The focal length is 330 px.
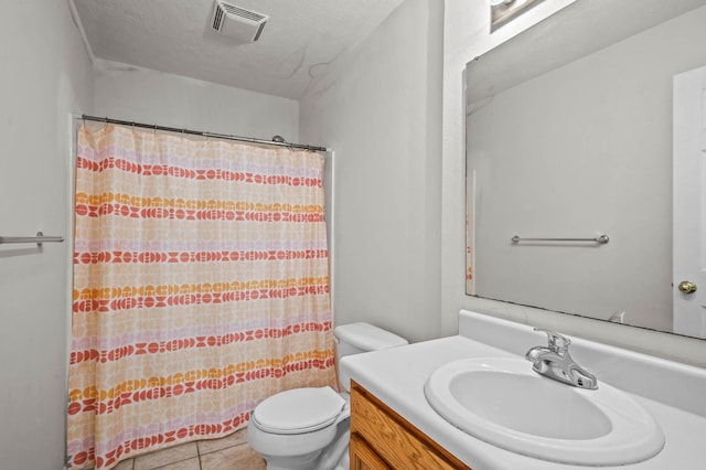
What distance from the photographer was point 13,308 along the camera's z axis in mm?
1047

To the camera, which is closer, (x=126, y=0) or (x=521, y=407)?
(x=521, y=407)

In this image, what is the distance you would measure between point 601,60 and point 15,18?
1.77 m

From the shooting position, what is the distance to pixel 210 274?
1919 mm

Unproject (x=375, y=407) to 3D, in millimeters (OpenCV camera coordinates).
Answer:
(58, 443, 842)

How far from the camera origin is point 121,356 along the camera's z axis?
171 centimetres

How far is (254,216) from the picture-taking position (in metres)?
2.03

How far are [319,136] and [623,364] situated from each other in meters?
2.21

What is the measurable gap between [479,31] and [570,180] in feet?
2.20

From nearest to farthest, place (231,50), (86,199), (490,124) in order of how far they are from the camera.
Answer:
(490,124), (86,199), (231,50)

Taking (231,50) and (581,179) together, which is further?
(231,50)

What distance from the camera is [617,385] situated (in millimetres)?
804

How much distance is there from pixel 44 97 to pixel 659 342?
2.18 metres

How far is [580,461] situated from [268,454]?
1182 mm

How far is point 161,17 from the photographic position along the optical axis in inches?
70.2

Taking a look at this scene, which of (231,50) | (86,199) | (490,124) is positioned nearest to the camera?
(490,124)

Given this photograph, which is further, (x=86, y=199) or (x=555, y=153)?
(x=86, y=199)

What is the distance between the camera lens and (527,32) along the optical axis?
42.3 inches

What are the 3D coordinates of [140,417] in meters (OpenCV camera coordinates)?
(-1.13, 0.97, 1.75)

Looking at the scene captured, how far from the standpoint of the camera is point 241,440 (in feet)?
6.15

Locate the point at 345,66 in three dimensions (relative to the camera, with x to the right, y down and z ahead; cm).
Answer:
(-5, -108, 211)

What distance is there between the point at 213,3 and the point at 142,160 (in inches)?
35.1

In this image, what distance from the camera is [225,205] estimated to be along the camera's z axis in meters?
1.96
